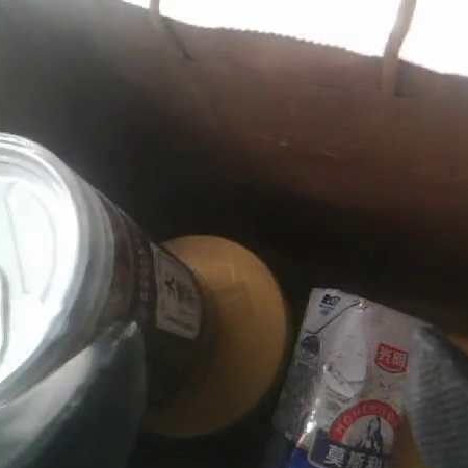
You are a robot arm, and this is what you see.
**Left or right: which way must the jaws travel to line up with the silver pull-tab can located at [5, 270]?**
Looks like left.

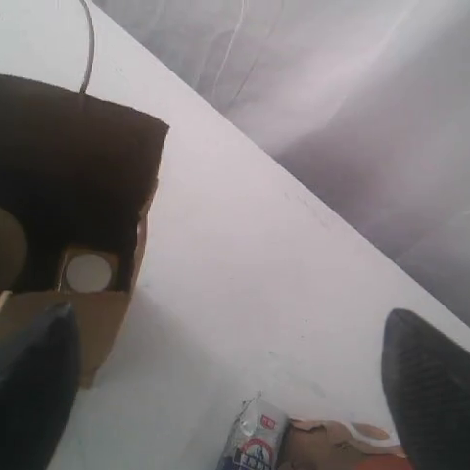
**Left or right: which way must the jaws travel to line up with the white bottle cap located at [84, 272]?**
Looks like left.

